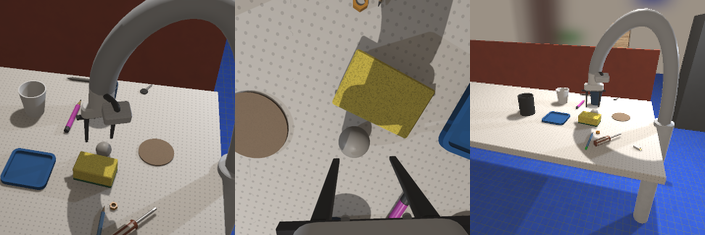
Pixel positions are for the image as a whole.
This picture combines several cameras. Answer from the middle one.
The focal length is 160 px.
Identify the one closer to the camera: the ball at 354,142 or the marker at 399,207.
the ball

Identify the one closer to the camera: the sponge at 382,94 or the coaster at 252,125.
the sponge

Identify the one closer to the camera: the nut at 359,7 or the spot at 307,174.
the nut at 359,7

Identify the one closer to the camera: the spot at 272,216 or the spot at 278,119.
the spot at 278,119

What's the z-distance of the spot at 268,99 from the camera? A rough figure will do.
about 199 mm

The spot at 238,89 is less than 100 mm from camera, true? (yes/no)
no

